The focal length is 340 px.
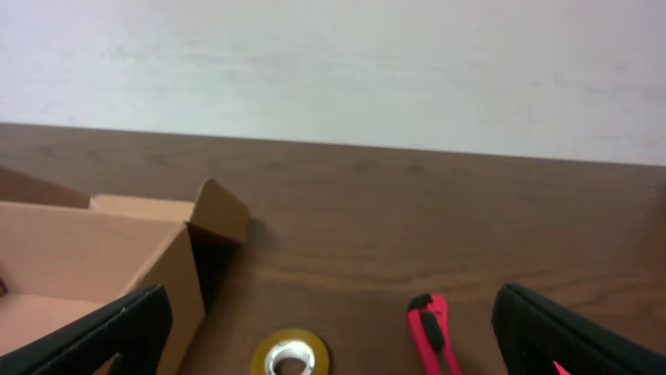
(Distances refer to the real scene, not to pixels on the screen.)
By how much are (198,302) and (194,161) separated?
0.31 metres

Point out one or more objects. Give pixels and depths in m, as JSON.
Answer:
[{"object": "plain white wall", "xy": [333, 63], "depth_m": 0.550}]

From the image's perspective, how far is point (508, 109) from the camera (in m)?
0.56

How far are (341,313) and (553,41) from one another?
20.08 inches

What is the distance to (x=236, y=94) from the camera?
59.0 centimetres

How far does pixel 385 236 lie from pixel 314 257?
0.09m

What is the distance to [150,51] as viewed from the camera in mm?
565

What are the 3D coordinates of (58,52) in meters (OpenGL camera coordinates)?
(-0.471, 0.231, -0.581)

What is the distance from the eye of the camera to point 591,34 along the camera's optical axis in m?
0.50

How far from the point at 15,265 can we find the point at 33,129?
48.7 cm

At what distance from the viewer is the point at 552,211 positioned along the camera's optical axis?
17.81 inches

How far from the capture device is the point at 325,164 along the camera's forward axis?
1.805ft

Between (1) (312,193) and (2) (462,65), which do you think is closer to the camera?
(1) (312,193)

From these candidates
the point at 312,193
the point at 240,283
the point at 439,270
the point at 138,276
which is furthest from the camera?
the point at 312,193

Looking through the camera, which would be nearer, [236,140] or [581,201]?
[581,201]

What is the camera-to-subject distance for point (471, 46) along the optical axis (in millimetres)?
519

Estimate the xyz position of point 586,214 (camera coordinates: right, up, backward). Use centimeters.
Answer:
(34.6, -3.8, -45.1)

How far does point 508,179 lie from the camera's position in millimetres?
528
